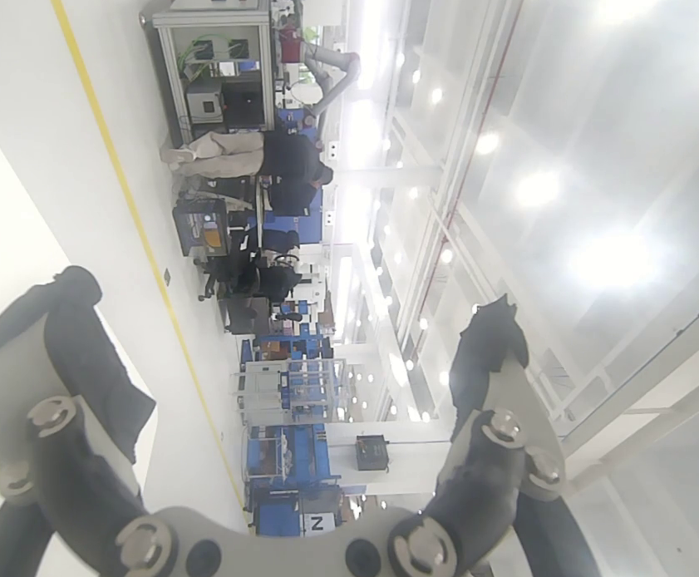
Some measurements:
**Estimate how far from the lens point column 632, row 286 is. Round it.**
The depth is 414 centimeters.

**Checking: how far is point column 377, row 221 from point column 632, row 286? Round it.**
Looks like 336 centimeters.

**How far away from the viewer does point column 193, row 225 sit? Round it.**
The camera is 320 centimeters from point column 193, row 225.

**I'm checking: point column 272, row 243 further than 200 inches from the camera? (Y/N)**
N

